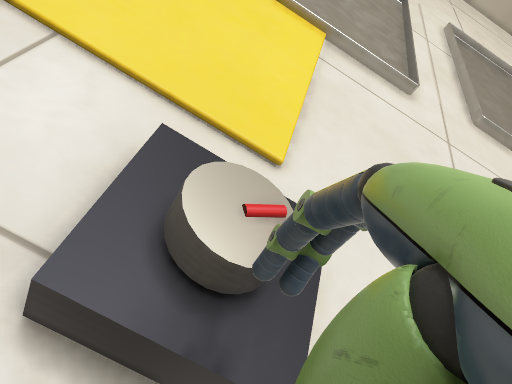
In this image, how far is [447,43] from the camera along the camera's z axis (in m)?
1.370

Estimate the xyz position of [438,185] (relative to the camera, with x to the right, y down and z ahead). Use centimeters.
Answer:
(4.1, -0.1, 9.3)

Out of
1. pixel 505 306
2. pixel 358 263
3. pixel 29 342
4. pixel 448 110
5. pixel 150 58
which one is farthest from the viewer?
pixel 448 110

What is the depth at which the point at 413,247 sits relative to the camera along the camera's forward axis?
8.7 centimetres

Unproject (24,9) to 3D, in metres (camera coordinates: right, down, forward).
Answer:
(-0.249, -0.196, 0.444)

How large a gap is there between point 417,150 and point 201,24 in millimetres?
417

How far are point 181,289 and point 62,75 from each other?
27.4 cm

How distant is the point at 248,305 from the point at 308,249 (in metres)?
0.098

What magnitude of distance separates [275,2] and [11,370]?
760 millimetres

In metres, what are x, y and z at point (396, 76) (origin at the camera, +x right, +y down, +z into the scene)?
(0.289, -0.238, 0.850)

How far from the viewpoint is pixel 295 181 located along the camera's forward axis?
49.4 cm

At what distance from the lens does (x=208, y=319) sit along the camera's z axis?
0.886 ft

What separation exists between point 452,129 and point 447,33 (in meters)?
0.720

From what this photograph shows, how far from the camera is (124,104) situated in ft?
1.426

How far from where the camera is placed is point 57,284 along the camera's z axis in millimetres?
238

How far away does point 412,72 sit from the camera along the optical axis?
925 millimetres

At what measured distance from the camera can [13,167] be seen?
32.7cm

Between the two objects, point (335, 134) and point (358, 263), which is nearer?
point (358, 263)

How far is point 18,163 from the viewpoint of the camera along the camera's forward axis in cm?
33.2

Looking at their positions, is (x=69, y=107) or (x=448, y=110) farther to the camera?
(x=448, y=110)

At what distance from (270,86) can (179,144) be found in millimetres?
262

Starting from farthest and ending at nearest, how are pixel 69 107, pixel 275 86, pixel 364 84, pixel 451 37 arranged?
pixel 451 37 > pixel 364 84 > pixel 275 86 > pixel 69 107

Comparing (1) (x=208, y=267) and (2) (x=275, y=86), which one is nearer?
(1) (x=208, y=267)
